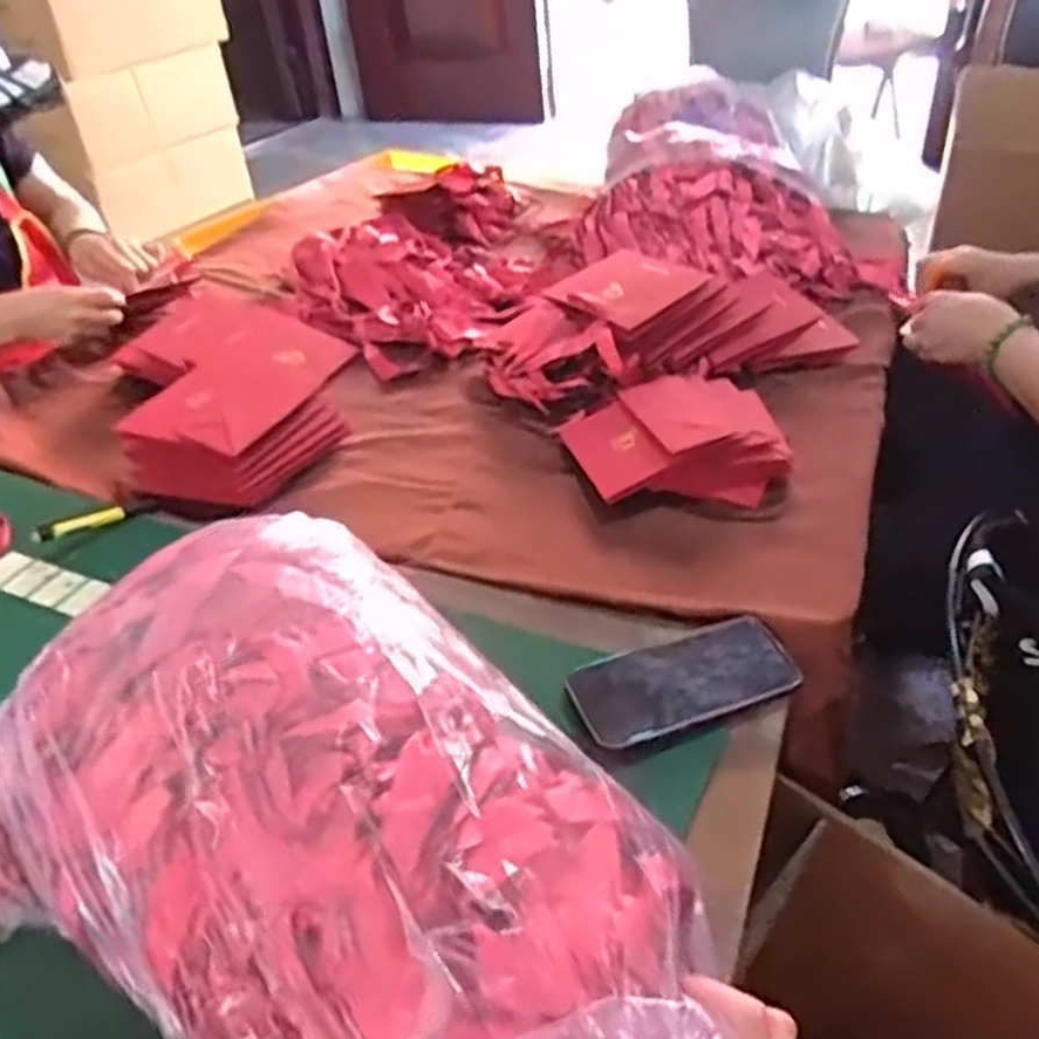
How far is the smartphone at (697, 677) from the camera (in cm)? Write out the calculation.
Edge pixels: (576, 716), (784, 648)
Physical size parallel to the image plane ≈ 16.0 cm
Apparent size = √((784 - 576)² + (716 - 648)²) = 219 px
Focal length ≈ 910 px
Distance = focal length · physical size / apparent size = 910 · 16.0 / 219 = 66.5 cm
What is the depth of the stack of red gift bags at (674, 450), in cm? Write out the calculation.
Edge pixels: (559, 437), (788, 444)
Physical size parallel to the image plane ≈ 22.4 cm
Apparent size = √((788 - 559)² + (444 - 437)²) = 229 px
Distance = focal length · physical size / apparent size = 910 · 22.4 / 229 = 89.0 cm
